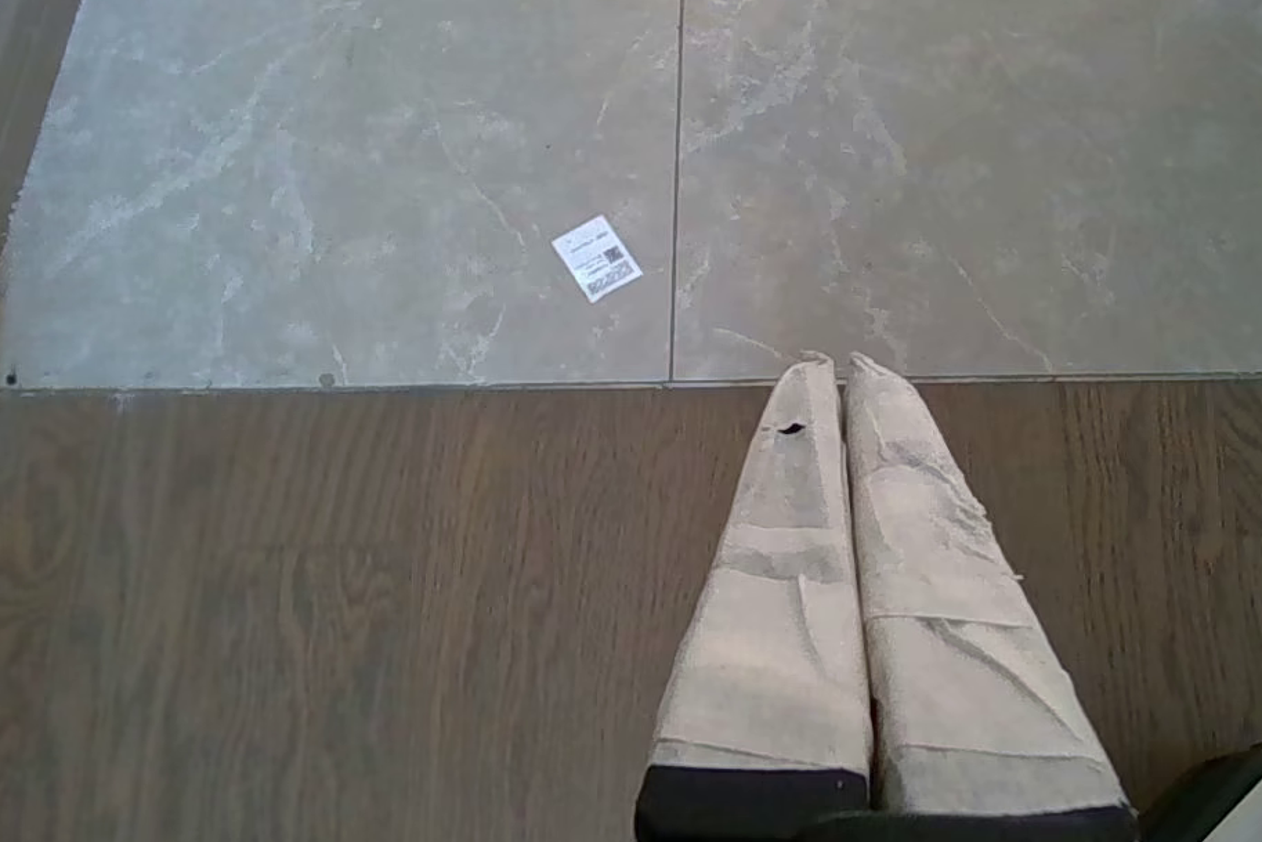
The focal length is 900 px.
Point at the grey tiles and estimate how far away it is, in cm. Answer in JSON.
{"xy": [350, 143], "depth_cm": 83.5}
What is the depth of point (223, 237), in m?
0.80
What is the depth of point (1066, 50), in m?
0.86
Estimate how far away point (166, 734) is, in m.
0.66
